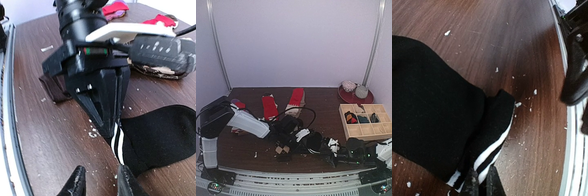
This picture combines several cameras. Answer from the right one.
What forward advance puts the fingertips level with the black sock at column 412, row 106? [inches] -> Approximately 0.6 in
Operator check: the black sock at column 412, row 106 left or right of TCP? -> Left
